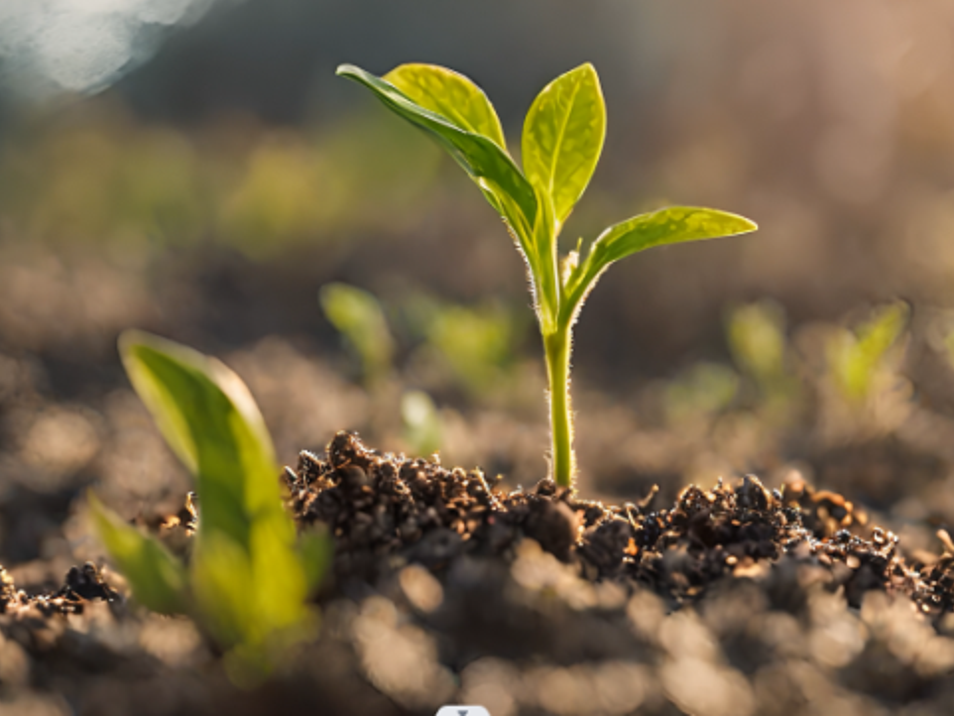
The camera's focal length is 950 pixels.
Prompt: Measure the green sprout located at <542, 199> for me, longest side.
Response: ~6.3 cm

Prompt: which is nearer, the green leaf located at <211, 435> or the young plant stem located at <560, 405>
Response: The green leaf

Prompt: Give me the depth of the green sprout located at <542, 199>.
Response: ~14.3 cm

